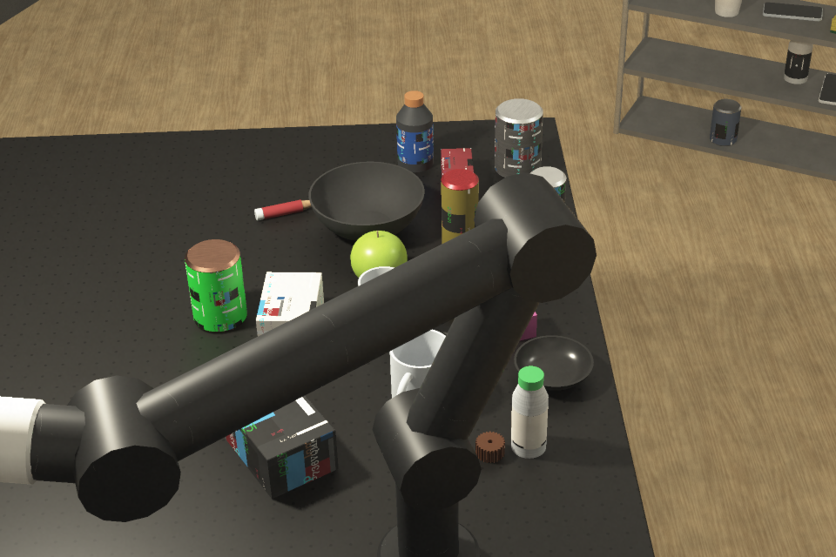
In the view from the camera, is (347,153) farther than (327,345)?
Yes

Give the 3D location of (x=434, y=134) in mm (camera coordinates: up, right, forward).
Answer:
(240, 27, 2301)

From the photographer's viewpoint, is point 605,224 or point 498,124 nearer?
point 498,124

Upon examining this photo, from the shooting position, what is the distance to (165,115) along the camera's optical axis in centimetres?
399.5

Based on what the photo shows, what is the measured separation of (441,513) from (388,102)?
8.839ft

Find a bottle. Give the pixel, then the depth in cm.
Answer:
(529, 414), 164.2 cm

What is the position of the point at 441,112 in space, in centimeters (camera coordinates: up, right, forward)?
(47.7, 6.6, 397.3)

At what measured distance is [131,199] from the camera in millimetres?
2163

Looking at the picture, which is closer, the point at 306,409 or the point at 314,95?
the point at 306,409

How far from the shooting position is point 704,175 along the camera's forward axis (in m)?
3.68

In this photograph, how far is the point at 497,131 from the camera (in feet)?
7.05

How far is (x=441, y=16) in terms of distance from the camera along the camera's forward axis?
446.8cm

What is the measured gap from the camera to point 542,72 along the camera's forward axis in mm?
4151

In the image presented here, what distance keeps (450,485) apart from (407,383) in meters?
0.31

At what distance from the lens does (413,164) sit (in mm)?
2199

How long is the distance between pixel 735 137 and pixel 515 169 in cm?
175.2

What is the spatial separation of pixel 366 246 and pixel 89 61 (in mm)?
2601

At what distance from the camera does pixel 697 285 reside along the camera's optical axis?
10.814 feet
